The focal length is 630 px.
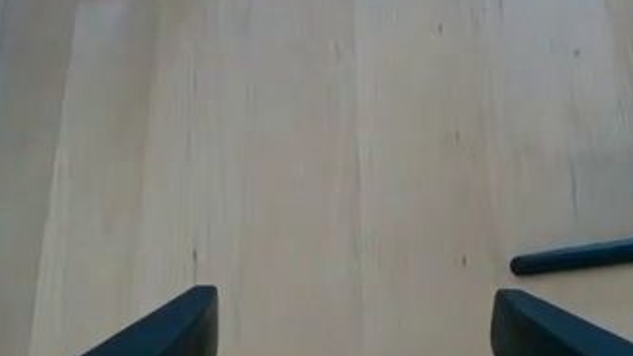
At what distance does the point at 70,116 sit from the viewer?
0.940ft

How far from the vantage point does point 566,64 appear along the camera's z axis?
23.0cm

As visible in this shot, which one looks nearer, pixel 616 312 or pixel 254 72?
pixel 616 312

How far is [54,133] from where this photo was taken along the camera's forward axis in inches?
11.23

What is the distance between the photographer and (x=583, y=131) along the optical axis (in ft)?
0.721

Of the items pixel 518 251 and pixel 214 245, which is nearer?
pixel 518 251

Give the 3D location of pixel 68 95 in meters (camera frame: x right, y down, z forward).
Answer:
(-0.117, -0.039, 0.291)

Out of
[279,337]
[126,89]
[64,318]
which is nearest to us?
[279,337]

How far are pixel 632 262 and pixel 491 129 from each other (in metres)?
0.065

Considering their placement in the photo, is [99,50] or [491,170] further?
[99,50]

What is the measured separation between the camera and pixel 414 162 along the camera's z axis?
233 millimetres

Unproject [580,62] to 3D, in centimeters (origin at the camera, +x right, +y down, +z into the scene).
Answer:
(9.5, -4.1, 22.9)

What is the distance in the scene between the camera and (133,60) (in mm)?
287

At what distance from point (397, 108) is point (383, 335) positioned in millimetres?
86

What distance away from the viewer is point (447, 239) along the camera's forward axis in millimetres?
219

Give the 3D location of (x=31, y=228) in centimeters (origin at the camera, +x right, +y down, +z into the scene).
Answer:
(-12.6, 2.2, 27.1)

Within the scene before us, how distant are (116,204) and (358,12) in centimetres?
13.0

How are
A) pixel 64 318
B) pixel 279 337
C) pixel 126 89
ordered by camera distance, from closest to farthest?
1. pixel 279 337
2. pixel 64 318
3. pixel 126 89

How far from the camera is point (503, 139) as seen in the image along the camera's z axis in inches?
8.92

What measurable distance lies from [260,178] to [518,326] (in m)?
0.163

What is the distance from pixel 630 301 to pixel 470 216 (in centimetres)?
5.6

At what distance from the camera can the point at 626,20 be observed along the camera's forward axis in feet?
0.755

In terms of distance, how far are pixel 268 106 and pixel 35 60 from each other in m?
0.131
